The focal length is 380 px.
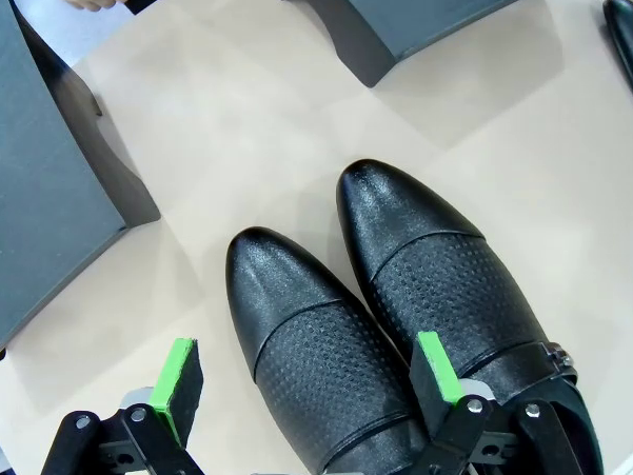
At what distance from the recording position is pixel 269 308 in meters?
0.21

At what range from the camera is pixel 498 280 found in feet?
0.65

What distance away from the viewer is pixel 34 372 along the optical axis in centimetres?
26.5

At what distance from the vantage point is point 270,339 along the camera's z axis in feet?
0.68

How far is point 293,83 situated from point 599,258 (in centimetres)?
27.2

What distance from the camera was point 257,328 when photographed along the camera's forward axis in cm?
21.4

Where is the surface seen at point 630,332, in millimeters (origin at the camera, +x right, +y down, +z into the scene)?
(253, 76, 226)

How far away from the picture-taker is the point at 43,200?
7.86 inches

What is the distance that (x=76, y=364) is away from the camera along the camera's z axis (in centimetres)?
26.2

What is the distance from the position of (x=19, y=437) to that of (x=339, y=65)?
458 mm

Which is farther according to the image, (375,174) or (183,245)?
(183,245)

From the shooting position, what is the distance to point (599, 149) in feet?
0.81

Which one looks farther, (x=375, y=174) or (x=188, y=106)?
(x=188, y=106)

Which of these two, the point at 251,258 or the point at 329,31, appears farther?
the point at 329,31

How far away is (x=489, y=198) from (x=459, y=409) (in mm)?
194

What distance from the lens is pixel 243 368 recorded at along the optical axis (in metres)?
0.25

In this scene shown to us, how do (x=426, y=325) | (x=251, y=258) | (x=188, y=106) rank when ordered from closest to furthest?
(x=426, y=325)
(x=251, y=258)
(x=188, y=106)

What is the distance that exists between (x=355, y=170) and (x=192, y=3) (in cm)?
23.4

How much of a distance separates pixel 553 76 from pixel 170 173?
322 mm

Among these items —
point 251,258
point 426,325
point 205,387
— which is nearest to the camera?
point 426,325

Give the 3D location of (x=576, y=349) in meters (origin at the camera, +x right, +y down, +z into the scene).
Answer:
(0.194, 0.083, 0.230)

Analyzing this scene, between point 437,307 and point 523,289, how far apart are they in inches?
3.88

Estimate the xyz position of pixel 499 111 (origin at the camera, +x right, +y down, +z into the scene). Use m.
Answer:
(0.140, -0.096, 0.258)
